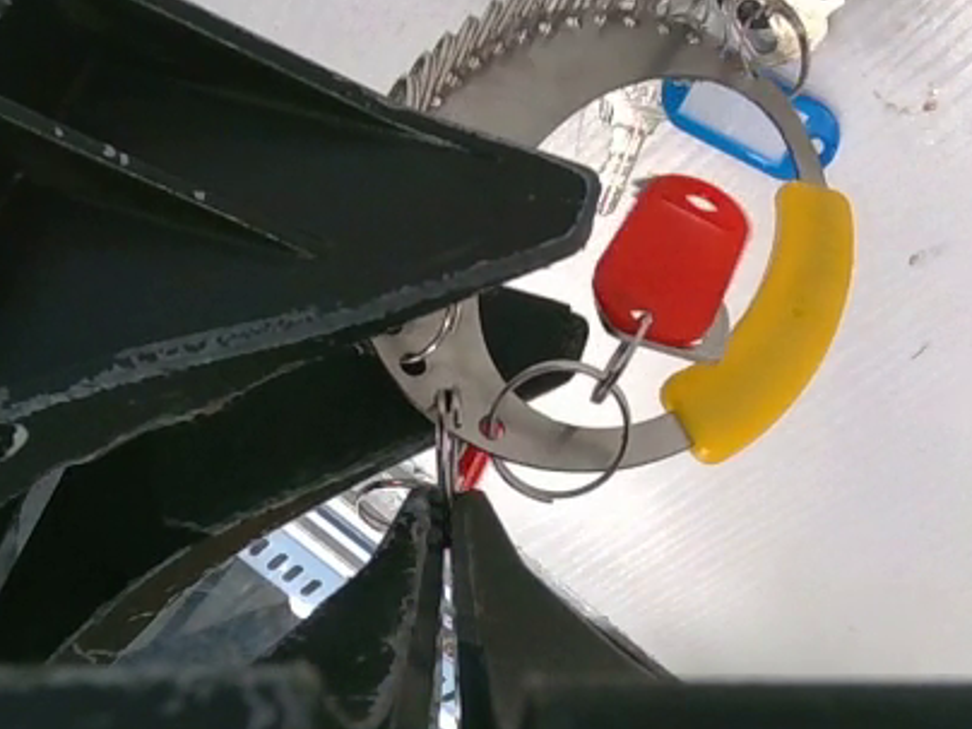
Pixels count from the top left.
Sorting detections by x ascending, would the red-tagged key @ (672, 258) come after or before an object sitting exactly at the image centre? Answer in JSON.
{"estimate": "after"}
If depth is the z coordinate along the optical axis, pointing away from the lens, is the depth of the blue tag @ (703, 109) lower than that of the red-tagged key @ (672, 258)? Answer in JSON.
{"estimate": "no"}
